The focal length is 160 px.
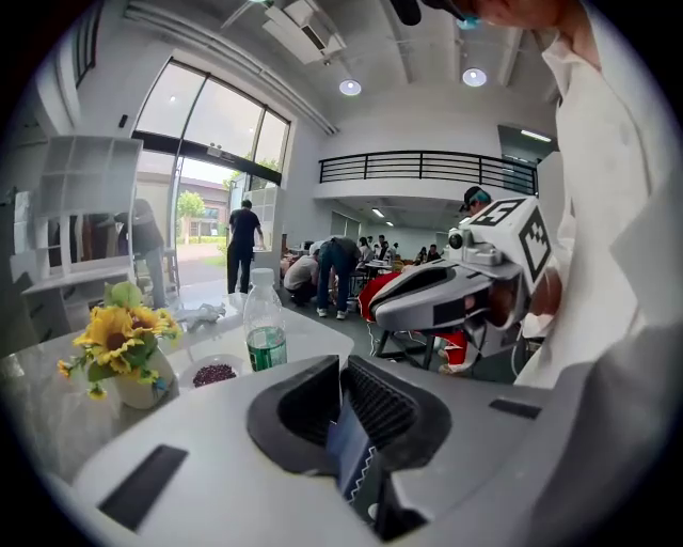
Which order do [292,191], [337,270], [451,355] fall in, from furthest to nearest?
1. [292,191]
2. [337,270]
3. [451,355]

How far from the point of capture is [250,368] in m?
0.296

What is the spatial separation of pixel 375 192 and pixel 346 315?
3.585 metres

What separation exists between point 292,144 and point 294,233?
263.8cm

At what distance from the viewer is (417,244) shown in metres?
6.728

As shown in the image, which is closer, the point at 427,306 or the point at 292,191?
the point at 427,306

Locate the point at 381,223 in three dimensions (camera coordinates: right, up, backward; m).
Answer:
(1.741, 2.341, -7.284)

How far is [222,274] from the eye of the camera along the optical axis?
343.9cm

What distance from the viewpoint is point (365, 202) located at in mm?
5574

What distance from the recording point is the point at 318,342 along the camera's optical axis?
44.4cm

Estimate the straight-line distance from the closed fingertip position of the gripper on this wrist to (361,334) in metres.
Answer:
1.854

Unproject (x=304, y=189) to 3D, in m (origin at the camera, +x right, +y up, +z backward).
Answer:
(-1.237, 2.611, -4.597)

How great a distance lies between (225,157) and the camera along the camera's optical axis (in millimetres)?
2585

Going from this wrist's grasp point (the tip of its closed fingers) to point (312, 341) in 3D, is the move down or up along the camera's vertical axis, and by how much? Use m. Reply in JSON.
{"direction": "down", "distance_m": 0.146}

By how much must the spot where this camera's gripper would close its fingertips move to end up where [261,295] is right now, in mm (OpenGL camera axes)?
(-127, 22, -107)

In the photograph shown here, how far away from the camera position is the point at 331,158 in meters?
4.633

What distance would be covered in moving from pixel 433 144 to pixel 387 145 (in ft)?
4.237

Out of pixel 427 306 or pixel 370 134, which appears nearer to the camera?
pixel 427 306

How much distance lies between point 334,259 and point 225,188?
3519mm

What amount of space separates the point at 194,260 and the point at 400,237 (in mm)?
7334

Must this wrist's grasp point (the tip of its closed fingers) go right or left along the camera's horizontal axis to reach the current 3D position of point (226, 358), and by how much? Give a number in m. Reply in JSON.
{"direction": "left", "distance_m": 0.281}

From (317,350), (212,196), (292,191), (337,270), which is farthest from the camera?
(292,191)

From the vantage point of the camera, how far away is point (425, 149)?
3.453 m

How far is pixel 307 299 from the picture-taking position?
8.445 feet

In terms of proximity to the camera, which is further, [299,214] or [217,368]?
[299,214]

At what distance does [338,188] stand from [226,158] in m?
3.164

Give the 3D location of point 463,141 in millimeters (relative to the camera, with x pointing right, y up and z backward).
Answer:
(3169, 3516, -2959)
